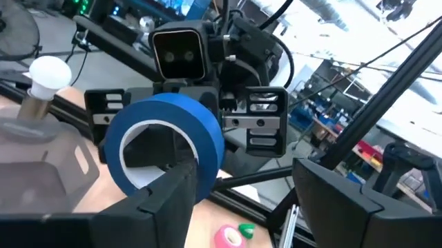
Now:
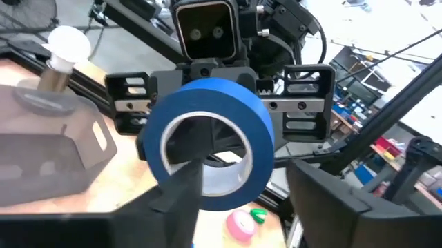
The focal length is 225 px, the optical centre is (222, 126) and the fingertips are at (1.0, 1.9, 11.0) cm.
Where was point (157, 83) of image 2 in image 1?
[130, 97]
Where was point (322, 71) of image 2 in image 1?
[277, 92]
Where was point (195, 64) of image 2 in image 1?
[167, 83]
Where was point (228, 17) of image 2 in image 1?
[197, 43]
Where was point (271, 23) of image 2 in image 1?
[239, 48]
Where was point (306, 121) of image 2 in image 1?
[267, 137]
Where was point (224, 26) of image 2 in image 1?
[195, 51]
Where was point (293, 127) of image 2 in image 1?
[255, 143]
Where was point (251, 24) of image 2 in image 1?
[219, 50]
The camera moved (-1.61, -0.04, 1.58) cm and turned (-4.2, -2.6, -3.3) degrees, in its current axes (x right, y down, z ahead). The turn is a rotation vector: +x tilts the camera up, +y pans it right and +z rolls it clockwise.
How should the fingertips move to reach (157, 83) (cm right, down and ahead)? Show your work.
Same point in image 1: (130, 97)
Lens distortion: small
With the camera's turn undone = (130, 97) rotated by (4.2, 2.6, 3.3) degrees = (143, 76)
Parallax in x = 143 − 157 = -14 px
Pixels from centre = 143 − 222 = -79 px
Depth = (focal length × move right − pixels from centre × move ahead) / parallax = (225 × (-1.61) − (-79) × 1.58) / (-14) = (-362.25 − (-124.82)) / (-14) = -237.43 / (-14) = 17.0 cm
Right of the camera = (x − centre x) × depth / focal length = (157 − 222) × 17.0 / 225 = -4.9 cm
Down from the camera = (y − centre y) × depth / focal length = (83 − 126) × 17.0 / 225 = -3.2 cm
Offset = (right, down, depth) − fingertips = (-4.9, -3.2, 17.0) − (1.0, 1.9, 11.0) = (-5.9, -5.1, 6.0) cm
Between the fingers? no
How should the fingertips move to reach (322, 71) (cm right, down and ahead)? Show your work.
Same point in image 1: (277, 92)
Lens distortion: small
With the camera's turn undone = (277, 92) rotated by (4.2, 2.6, 3.3) degrees = (291, 78)
Parallax in x = 291 − 322 = -31 px
Pixels from centre = 291 − 222 = 69 px
Depth = (focal length × move right − pixels from centre × move ahead) / parallax = (225 × (-1.61) − 69 × 1.58) / (-31) = (-362.25 − 109.02) / (-31) = -471.27 / (-31) = 15.2 cm
Right of the camera = (x − centre x) × depth / focal length = (322 − 222) × 15.2 / 225 = 6.8 cm
Down from the camera = (y − centre y) × depth / focal length = (71 − 126) × 15.2 / 225 = -3.7 cm
Offset = (right, down, depth) − fingertips = (6.8, -3.7, 15.2) − (1.0, 1.9, 11.0) = (5.8, -5.6, 4.2) cm
Between the fingers? no
